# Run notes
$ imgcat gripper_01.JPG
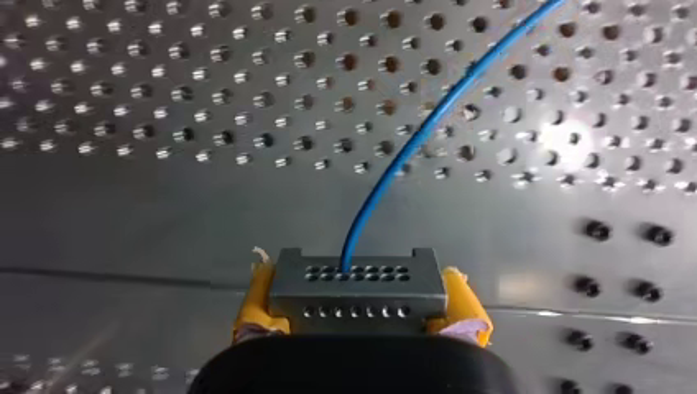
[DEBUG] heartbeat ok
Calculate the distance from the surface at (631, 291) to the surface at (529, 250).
approx 0.057 m

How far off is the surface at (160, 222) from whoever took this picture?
Around 0.259 m.

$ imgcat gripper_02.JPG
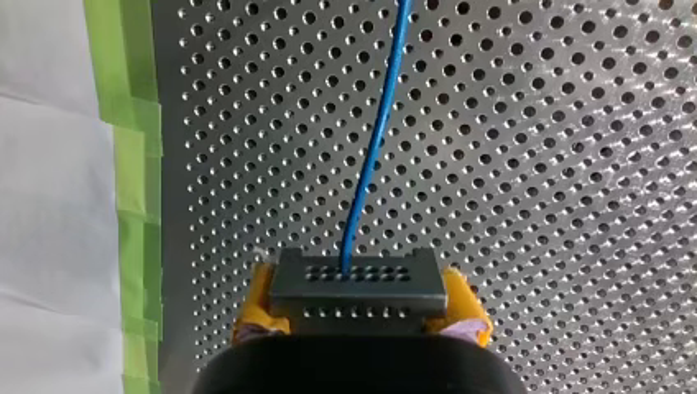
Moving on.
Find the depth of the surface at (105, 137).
The depth is 0.407 m.

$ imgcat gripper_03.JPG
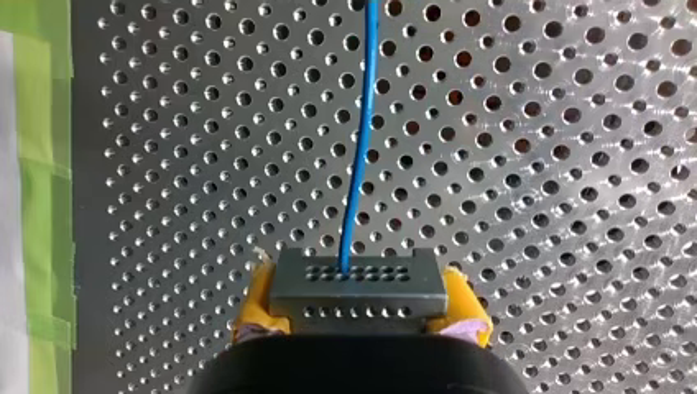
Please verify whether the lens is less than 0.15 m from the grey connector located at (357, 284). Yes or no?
Yes.

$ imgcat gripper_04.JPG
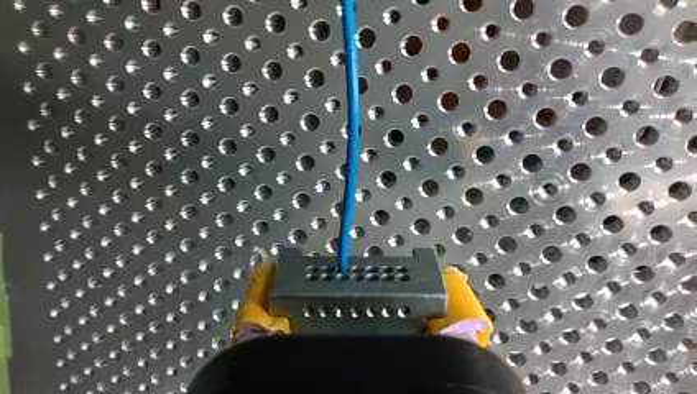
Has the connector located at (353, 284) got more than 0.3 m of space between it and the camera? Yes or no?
No.

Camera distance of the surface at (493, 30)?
It's 0.204 m away.

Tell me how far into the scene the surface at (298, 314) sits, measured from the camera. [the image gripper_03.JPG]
About 0.117 m.

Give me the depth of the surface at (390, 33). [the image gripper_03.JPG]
Maybe 0.263 m.

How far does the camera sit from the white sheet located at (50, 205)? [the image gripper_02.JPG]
Close to 0.457 m.

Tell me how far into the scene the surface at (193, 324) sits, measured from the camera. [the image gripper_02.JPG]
0.496 m from the camera.

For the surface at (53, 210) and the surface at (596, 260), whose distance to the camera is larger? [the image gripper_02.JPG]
The surface at (53, 210) is the farther one.

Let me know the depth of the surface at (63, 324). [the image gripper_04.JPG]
Close to 0.312 m.

